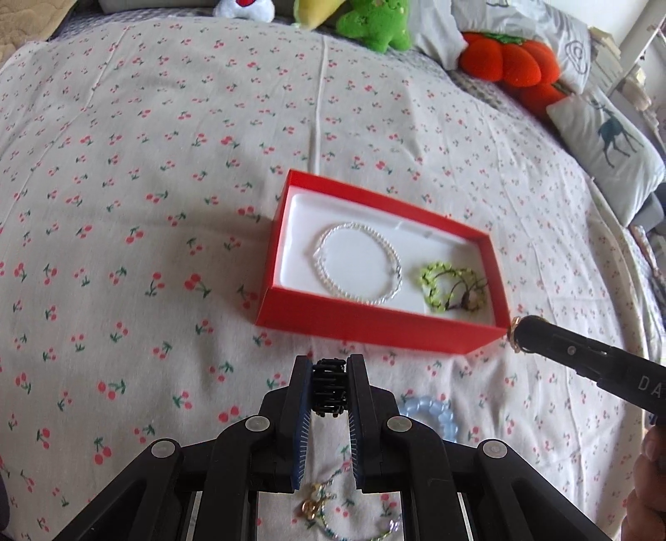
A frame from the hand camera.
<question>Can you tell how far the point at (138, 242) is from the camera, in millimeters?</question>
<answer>189 mm</answer>
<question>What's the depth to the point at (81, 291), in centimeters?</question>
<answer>15.8 cm</answer>
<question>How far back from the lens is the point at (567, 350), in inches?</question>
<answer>4.9 in</answer>
